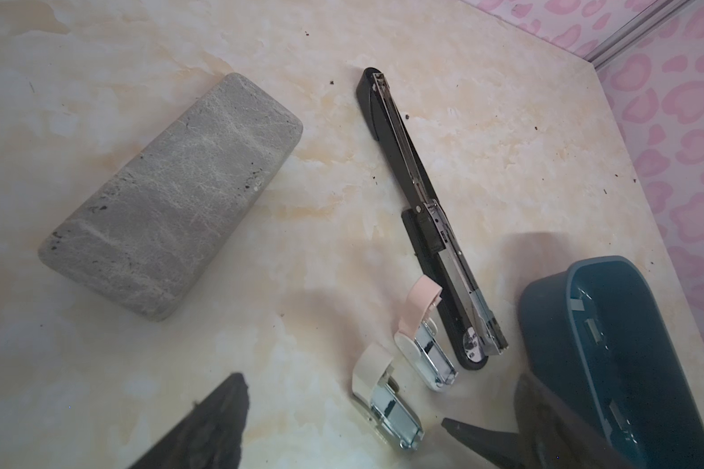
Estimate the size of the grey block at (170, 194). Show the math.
Actual span ≈ 15.7 cm
Edges: (97, 291), (254, 84)
Span in the image = sqrt((254 - 97)^2 + (291 - 84)^2) = 260 px
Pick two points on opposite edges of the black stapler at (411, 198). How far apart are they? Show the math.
Actual span ≈ 28.1 cm
Edges: (359, 83), (486, 360)
Span in the image = sqrt((486 - 359)^2 + (360 - 83)^2) = 305 px
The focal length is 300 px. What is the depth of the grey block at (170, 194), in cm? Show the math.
Depth = focal length * actual span / span in the image = 300 * 15.7 / 260 = 18.1 cm
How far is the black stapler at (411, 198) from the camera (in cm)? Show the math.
Depth = focal length * actual span / span in the image = 300 * 28.1 / 305 = 27.6 cm
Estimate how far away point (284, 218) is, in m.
0.243
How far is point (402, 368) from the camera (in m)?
0.249
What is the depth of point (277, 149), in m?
0.221
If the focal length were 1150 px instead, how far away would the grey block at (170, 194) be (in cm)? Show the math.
Depth = focal length * actual span / span in the image = 1150 * 15.7 / 260 = 69.4 cm
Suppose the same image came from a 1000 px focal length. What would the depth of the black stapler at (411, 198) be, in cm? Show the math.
Depth = focal length * actual span / span in the image = 1000 * 28.1 / 305 = 92.1 cm
